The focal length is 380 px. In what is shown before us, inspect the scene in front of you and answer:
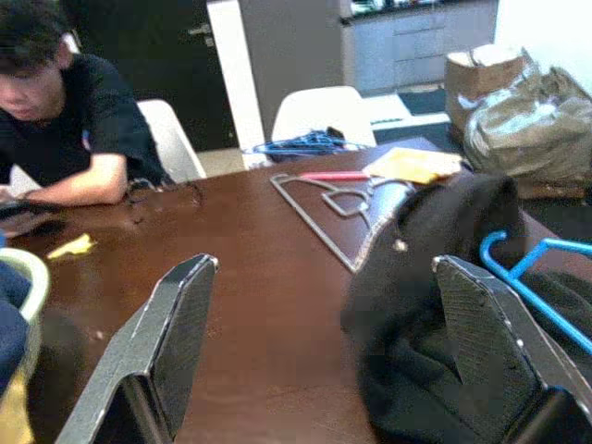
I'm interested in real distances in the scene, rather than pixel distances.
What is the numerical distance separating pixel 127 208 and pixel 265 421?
53.2cm

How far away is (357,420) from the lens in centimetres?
29.5

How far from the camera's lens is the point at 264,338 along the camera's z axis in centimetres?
38.6

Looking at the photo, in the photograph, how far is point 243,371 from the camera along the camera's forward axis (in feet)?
1.163

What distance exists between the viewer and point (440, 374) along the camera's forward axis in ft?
0.939

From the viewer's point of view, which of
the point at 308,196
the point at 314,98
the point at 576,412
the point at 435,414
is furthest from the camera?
the point at 314,98

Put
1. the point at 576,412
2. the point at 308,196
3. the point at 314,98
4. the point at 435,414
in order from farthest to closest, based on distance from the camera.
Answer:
the point at 314,98 > the point at 308,196 > the point at 435,414 > the point at 576,412

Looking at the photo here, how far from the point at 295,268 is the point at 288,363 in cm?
14.1

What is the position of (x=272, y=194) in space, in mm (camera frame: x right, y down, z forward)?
(-47, -46, 655)

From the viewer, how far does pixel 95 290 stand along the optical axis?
0.505 m

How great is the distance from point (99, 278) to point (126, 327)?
515 millimetres

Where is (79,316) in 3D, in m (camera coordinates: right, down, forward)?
(-0.270, 0.116, 0.464)

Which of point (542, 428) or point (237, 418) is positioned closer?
point (542, 428)

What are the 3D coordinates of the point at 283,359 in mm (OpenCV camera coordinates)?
(-16, 130, 359)

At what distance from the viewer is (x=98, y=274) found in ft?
1.773

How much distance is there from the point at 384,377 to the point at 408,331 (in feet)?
0.134

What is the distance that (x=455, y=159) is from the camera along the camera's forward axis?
66.3cm

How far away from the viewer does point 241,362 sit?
14.36 inches

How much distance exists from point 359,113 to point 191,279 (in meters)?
1.068

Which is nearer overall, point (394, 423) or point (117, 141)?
point (394, 423)

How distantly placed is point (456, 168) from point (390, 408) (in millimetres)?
462

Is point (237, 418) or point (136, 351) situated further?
point (237, 418)

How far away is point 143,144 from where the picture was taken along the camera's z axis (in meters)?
0.828
